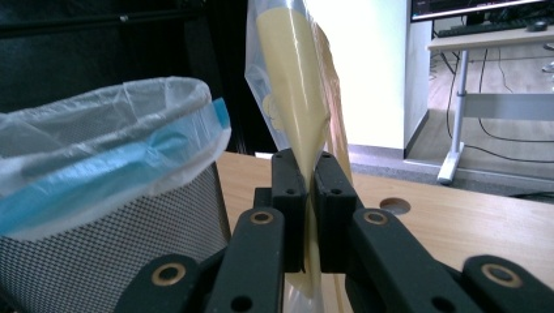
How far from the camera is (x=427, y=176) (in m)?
1.63

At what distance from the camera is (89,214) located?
0.17 meters

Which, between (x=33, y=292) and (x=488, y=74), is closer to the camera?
(x=33, y=292)

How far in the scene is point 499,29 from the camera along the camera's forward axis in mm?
1277

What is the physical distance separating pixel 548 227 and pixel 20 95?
4.878 ft

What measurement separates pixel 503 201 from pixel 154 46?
145.3cm

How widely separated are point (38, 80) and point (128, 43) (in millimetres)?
382

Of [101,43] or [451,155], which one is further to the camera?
[451,155]

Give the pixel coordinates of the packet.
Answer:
[297,85]

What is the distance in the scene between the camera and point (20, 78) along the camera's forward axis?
101.7 cm

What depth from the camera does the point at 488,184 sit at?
4.757 feet

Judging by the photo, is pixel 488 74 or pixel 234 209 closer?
pixel 234 209

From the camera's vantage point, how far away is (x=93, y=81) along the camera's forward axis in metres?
1.19

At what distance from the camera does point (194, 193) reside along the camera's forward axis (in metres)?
0.25

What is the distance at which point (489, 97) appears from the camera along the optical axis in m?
1.54

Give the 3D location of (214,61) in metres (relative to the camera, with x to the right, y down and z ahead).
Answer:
(-0.349, -0.534, 1.607)

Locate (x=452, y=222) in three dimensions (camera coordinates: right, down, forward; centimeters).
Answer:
(26.3, 9.9, 42.2)

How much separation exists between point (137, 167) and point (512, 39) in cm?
146.4
